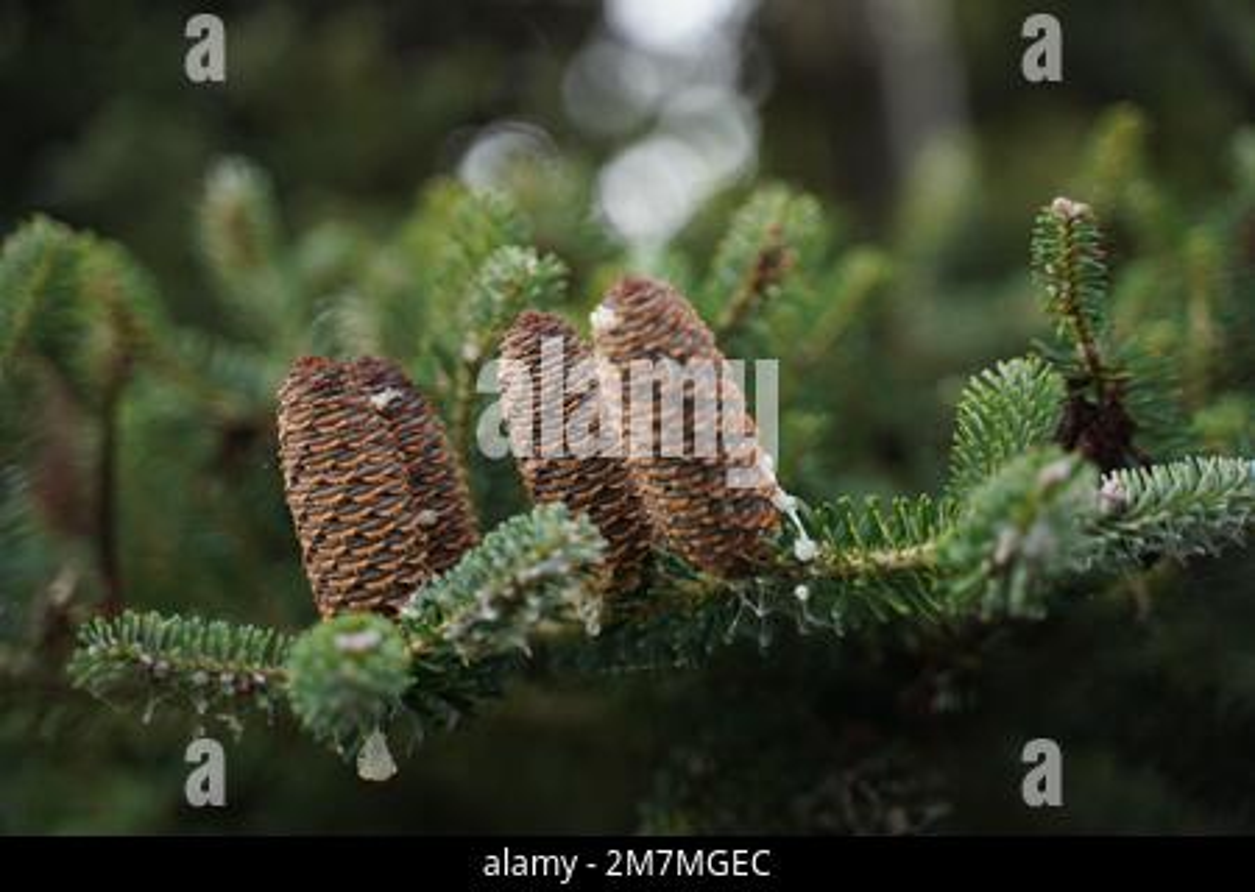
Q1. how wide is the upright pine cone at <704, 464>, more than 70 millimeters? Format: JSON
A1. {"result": false}

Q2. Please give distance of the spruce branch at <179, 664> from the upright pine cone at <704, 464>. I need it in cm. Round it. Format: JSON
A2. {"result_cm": 15}

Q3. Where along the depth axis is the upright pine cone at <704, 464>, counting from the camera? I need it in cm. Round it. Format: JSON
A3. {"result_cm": 57}

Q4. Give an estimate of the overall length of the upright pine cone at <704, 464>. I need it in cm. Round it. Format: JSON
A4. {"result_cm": 8}

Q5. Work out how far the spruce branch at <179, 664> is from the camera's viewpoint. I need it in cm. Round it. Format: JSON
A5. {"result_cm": 58}

